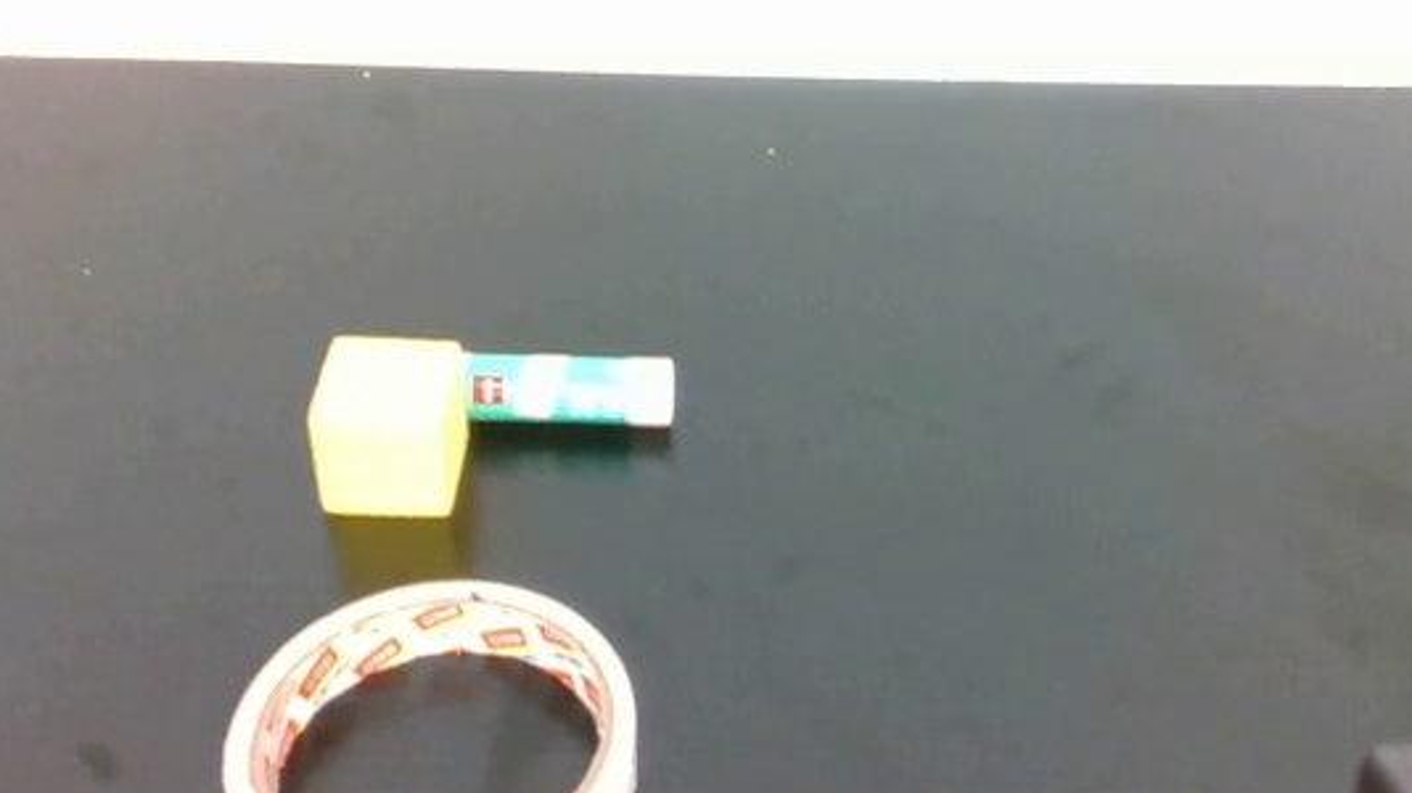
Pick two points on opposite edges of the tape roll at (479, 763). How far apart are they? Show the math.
True size ≈ 9.7 cm
Endpoints: (223, 763), (635, 763)
Size in pixels = 635 - 223 = 412 px
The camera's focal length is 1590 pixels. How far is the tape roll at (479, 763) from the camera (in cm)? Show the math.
Depth = focal length · true size / size in pixels = 1590 · 9.7 / 412 = 37.4 cm
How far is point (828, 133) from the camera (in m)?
0.663
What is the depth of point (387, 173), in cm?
61.7
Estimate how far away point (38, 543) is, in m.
0.461
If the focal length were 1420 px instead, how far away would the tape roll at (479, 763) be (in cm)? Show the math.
Depth = focal length · true size / size in pixels = 1420 · 9.7 / 412 = 33.4 cm
